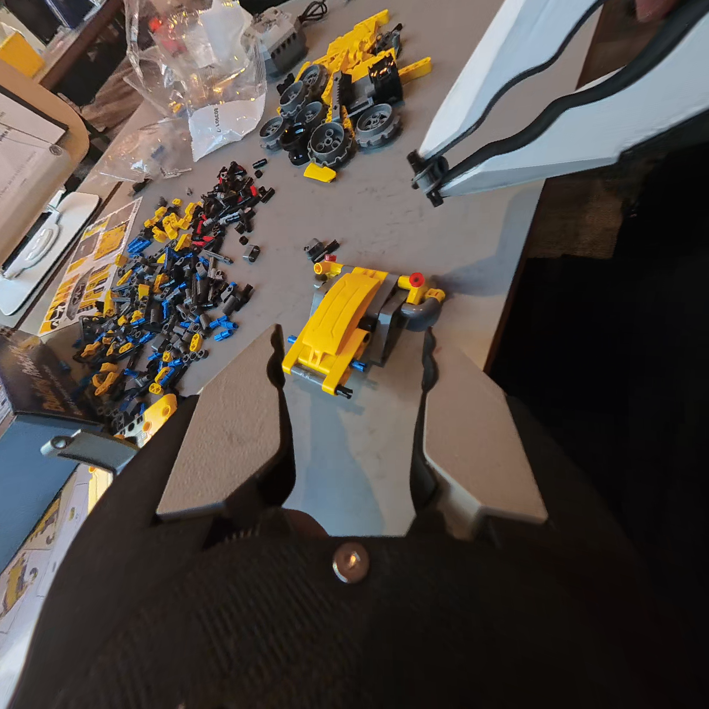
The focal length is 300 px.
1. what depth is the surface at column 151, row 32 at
approximately 35.3 cm
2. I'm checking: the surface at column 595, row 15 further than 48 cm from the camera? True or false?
false
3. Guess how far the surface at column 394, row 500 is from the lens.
approximately 14.3 cm
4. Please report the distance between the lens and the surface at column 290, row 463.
approximately 7.7 cm
